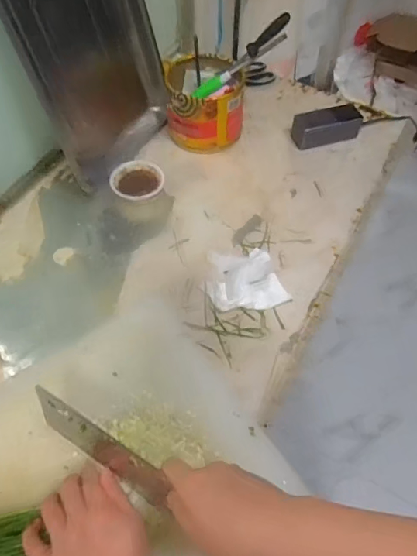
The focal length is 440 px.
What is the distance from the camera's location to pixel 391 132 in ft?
2.816

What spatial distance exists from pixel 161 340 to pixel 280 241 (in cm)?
25.8

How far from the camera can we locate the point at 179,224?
0.722 metres

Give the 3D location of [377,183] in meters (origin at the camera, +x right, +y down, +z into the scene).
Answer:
(0.304, -0.171, 0.792)

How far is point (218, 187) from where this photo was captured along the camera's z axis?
30.26 inches

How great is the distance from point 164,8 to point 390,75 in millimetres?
1138

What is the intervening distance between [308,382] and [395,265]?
590 millimetres

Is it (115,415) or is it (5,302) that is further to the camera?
(5,302)

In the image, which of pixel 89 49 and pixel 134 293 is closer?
pixel 134 293

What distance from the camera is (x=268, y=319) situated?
0.629m

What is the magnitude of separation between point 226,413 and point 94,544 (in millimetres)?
192

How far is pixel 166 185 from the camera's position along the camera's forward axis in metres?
0.766

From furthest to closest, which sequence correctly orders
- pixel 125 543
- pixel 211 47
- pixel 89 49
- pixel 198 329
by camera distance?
1. pixel 211 47
2. pixel 89 49
3. pixel 198 329
4. pixel 125 543

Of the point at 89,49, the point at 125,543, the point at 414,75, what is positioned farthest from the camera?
the point at 414,75

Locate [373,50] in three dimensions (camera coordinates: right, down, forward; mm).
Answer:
(625, -863, 1668)

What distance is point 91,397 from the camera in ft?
1.742

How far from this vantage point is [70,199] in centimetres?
75.5

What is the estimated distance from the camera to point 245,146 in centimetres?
82.9

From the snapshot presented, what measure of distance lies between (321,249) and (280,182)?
164 millimetres

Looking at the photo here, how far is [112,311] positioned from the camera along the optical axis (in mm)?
627

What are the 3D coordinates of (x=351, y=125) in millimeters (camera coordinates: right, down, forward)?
(268, -285, 822)

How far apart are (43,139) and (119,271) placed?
0.913 feet

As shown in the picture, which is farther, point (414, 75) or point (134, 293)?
point (414, 75)
